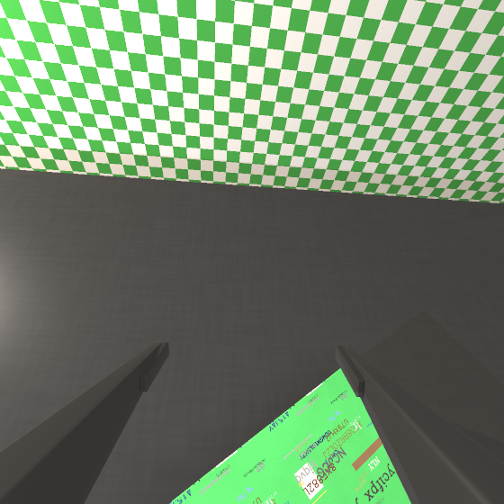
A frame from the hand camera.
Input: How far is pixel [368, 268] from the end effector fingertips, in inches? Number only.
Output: 10.1
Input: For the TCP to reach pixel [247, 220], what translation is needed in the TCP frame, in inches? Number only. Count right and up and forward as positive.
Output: [-0.3, 1.8, 9.8]
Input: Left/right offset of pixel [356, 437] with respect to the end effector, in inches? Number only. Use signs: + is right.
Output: 2.6
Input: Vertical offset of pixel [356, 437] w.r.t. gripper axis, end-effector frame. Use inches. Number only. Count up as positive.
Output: -3.4
